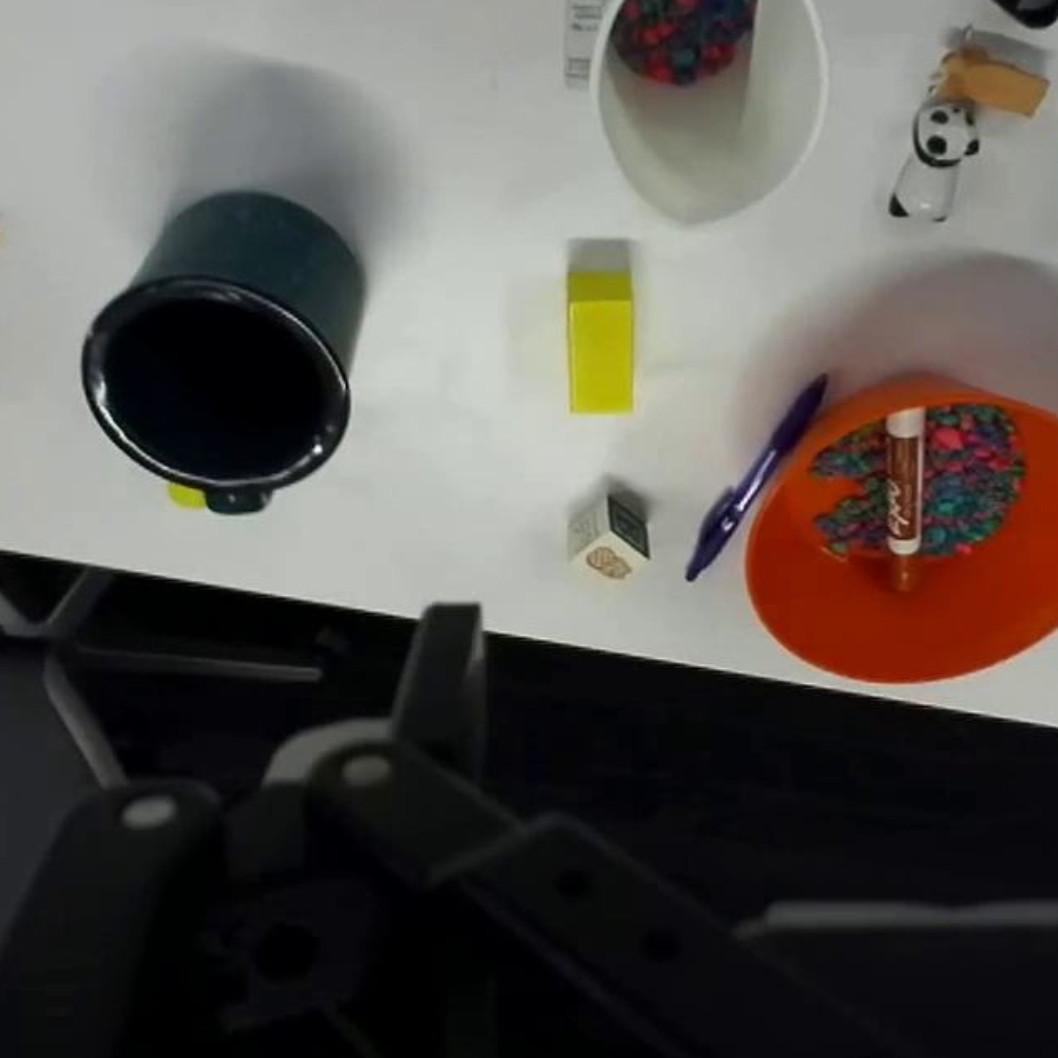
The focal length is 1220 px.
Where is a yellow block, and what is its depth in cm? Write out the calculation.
Pixel: (598, 346)
Edge pixels: (600, 273), (600, 412)
Span in pixels = 412 − 273 = 139 px
Physical span ≈ 6.4 cm
Distance from the camera = focal length × physical span ÷ span in pixels = 1220 × 6.4 ÷ 139 = 56.2 cm
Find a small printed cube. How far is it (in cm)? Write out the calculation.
Pixel: (612, 533)
Edge pixels: (608, 494), (608, 578)
Span in pixels = 578 − 494 = 84 px
Physical span ≈ 4.4 cm
Distance from the camera = focal length × physical span ÷ span in pixels = 1220 × 4.4 ÷ 84 = 63.9 cm
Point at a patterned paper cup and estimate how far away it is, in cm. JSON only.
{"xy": [716, 165], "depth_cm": 45.1}
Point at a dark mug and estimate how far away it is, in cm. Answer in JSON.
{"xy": [288, 261], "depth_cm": 48.5}
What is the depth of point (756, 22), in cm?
46.6
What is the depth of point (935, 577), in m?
0.651
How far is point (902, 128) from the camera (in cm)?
51.7
